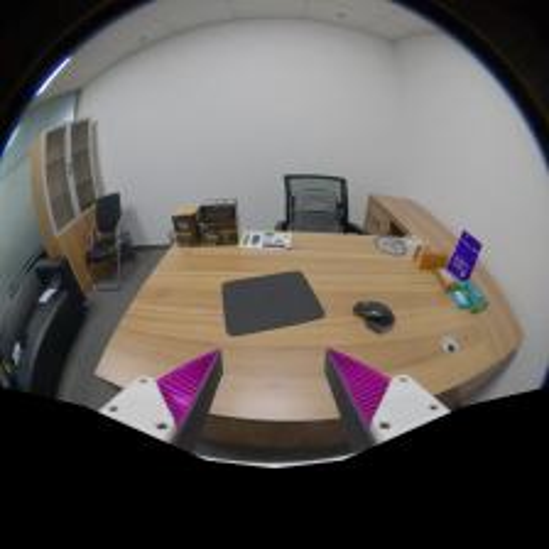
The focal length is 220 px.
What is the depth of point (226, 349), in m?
0.46
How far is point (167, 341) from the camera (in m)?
0.47
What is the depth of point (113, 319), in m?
1.38
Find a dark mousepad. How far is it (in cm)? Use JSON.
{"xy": [273, 302], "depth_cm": 58.3}
